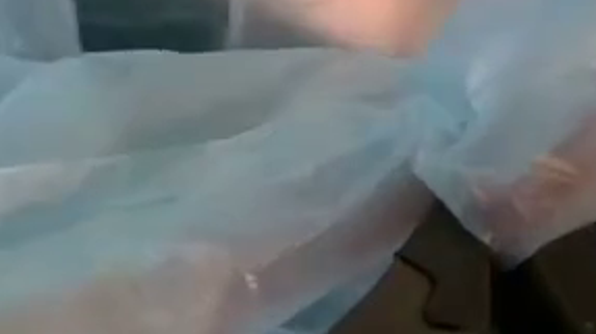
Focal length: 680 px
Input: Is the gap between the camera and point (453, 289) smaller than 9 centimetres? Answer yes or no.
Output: Yes.
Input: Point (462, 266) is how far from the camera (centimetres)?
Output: 7.2 centimetres.
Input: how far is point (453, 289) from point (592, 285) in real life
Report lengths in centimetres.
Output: 1.5 centimetres.
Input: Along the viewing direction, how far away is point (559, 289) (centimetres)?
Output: 6.7 centimetres.
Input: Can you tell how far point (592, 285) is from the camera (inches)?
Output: 2.6 inches.
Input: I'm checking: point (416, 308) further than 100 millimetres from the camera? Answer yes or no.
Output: No.
